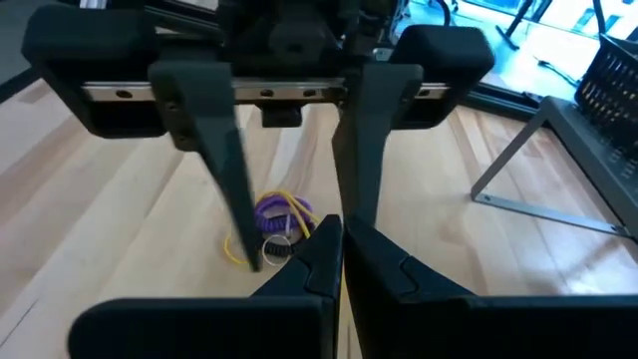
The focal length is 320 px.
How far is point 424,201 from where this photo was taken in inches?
14.11

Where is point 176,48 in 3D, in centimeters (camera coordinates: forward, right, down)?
(12.6, -5.5, -5.1)

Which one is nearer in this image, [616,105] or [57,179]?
[616,105]

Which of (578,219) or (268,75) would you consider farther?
(578,219)

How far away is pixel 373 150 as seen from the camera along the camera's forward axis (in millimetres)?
135

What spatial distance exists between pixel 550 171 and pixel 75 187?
0.57 m

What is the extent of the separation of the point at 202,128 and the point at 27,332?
0.19 meters

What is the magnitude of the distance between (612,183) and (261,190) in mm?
272

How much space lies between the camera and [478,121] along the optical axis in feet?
1.70

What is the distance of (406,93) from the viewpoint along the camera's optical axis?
5.65 inches

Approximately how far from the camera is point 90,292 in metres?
0.22

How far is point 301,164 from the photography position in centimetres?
35.7

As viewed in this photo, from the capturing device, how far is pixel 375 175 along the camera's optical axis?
13.3 centimetres

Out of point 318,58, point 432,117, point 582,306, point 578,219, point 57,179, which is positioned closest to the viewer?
point 582,306

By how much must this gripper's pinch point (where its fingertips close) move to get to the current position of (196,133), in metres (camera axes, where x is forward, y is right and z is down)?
(0.014, -0.056, -0.036)

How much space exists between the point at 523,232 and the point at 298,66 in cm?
33.8

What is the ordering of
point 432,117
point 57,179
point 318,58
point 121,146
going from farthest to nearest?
point 121,146 → point 57,179 → point 432,117 → point 318,58

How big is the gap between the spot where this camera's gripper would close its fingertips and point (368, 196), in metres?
0.03

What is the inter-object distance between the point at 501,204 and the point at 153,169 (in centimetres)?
38.2

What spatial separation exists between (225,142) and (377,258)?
0.249 feet

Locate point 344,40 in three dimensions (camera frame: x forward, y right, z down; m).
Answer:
(0.149, 0.012, -0.064)

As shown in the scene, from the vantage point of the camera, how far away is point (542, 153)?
1.618 ft

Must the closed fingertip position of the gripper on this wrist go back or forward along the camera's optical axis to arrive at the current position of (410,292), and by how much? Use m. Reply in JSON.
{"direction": "back", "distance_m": 0.049}

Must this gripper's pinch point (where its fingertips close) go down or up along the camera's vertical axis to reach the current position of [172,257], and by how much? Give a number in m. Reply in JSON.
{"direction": "down", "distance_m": 0.042}

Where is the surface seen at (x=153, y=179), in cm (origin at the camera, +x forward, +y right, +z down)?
(29.7, -15.0, 0.1)

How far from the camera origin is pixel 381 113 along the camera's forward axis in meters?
0.14
